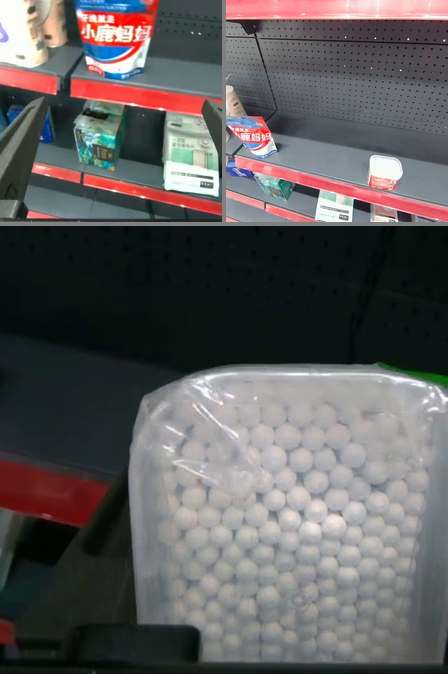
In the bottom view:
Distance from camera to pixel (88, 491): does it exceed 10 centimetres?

yep

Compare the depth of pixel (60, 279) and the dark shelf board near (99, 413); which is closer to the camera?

Between pixel (60, 279) and the dark shelf board near (99, 413), the one more in the foreground is the dark shelf board near (99, 413).

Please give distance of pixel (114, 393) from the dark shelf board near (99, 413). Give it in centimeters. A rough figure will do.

distance from pixel (114, 393) to the dark shelf board near (99, 413) is roughly 3 centimetres

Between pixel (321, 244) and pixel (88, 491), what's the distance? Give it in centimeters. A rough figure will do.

A string stretched from pixel (321, 244) to pixel (88, 491) would measure 34 centimetres.

